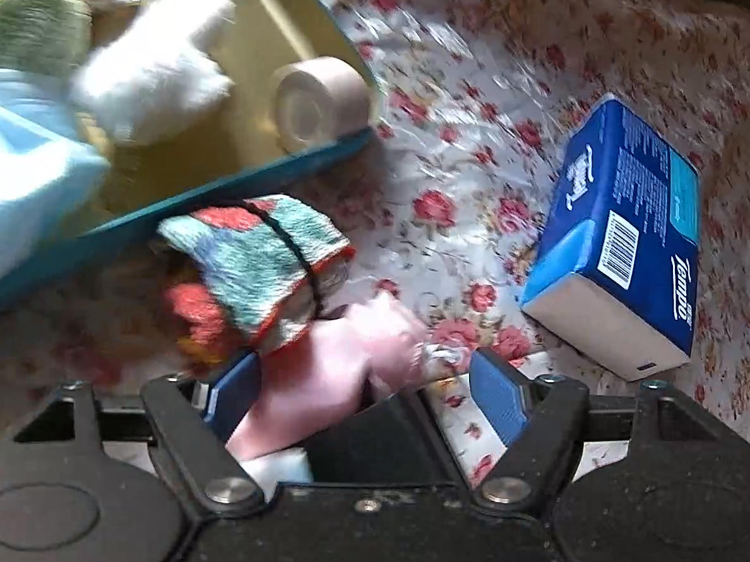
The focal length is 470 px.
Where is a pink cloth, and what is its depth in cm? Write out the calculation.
Location: (315, 381)
Edges: (302, 338), (342, 419)
Apparent size = √((342 − 302)² + (419 − 338)²) = 90 px
Physical size ≈ 3.1 cm
Depth = focal length × physical size / apparent size = 470 × 3.1 / 90 = 16.2 cm
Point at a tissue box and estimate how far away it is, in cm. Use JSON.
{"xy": [613, 275], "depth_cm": 20.0}
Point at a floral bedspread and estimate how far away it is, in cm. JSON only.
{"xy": [494, 16], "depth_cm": 33.3}
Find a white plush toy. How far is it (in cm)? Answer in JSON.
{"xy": [146, 85], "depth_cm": 14.9}
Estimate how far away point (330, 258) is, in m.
0.17
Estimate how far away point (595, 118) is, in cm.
28.2
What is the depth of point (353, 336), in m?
0.17
